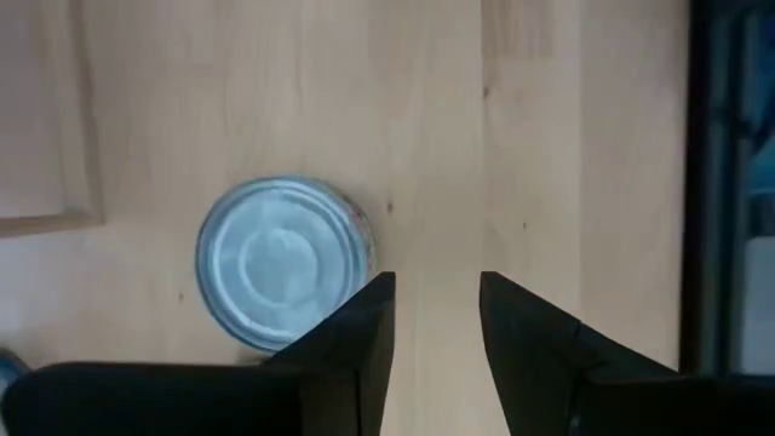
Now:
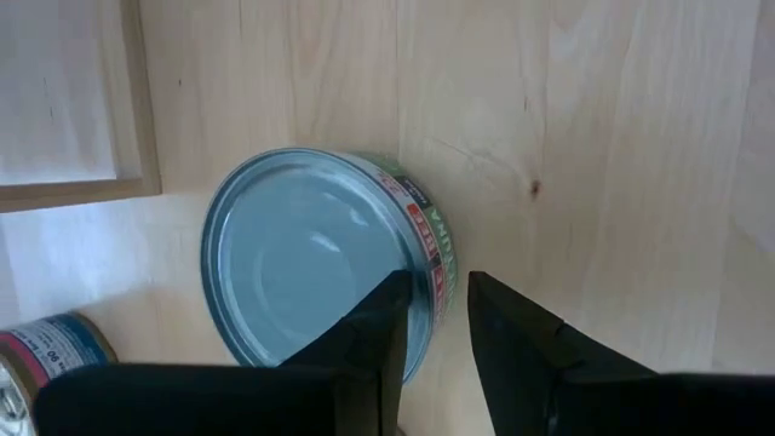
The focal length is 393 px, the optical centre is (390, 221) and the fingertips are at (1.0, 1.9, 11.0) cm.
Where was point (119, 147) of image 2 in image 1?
[67, 185]
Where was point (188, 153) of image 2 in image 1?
[134, 191]
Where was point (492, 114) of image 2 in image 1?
[364, 165]
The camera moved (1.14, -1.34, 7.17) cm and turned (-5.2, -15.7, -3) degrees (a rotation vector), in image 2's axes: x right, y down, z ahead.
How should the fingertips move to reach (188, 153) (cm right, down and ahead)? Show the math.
Match in image 1: (134, 191)
Lens distortion: small
Corrected for the turn = (134, 191) rotated by (5.2, 15.7, 3) degrees = (268, 151)
Parallax in x = 268 - 188 = 80 px
Pixels from centre = 268 - 390 = -122 px
Depth = (focal length · move right - pixels from centre · move ahead) / parallax = (393 · 1.14 - (-122) · 7.17) / 80 = (448.02 - (-874.74)) / 80 = 1322.76 / 80 = 16.5 cm
Right of the camera = (x - centre x) · depth / focal length = (188 - 390) · 16.5 / 393 = -8.5 cm
Down from the camera = (y - centre y) · depth / focal length = (153 - 221) · 16.5 / 393 = -2.9 cm
Offset = (right, down, depth) - fingertips = (-8.5, -2.9, 16.5) - (1.0, 1.9, 11.0) = (-9.5, -4.8, 5.5) cm
Between the fingers? no
